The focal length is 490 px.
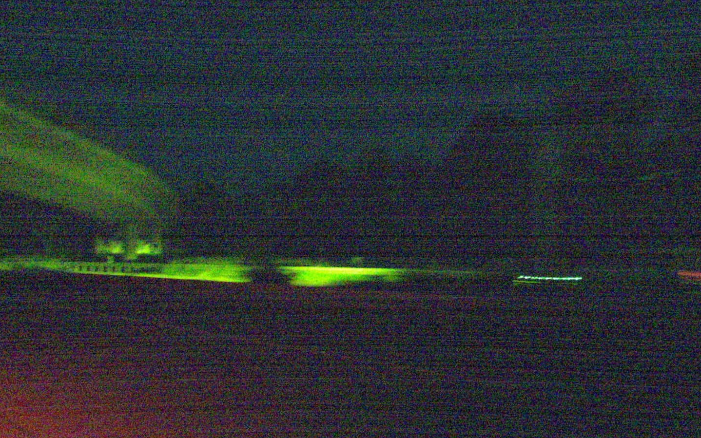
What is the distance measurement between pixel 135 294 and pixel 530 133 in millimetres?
43863

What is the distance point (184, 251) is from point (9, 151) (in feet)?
153

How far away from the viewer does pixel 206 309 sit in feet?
31.8

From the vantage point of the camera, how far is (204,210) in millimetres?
60965

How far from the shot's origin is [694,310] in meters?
5.32

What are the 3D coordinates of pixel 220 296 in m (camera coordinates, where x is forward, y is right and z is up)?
(9.73, -2.68, -1.54)

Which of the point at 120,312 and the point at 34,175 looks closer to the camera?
the point at 120,312

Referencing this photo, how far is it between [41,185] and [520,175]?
41.2 meters

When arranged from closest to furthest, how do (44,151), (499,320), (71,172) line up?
(499,320) < (44,151) < (71,172)

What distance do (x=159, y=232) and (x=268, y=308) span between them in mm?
61803

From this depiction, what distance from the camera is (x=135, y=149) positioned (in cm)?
2912

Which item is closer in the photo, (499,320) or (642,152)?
(499,320)

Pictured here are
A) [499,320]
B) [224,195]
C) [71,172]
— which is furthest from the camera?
[224,195]

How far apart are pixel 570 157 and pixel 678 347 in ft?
142

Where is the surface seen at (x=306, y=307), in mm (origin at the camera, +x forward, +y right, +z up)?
(9227, -847, -1651)

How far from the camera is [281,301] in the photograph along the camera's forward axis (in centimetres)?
872

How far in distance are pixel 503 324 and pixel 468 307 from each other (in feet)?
1.60

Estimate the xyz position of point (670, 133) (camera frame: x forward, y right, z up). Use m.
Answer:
(68.95, 42.22, 10.84)

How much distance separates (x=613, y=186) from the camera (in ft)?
231

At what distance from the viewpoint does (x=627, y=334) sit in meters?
6.01

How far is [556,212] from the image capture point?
4767 centimetres

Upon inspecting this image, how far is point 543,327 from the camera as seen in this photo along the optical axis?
610 cm

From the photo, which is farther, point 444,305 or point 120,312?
point 120,312
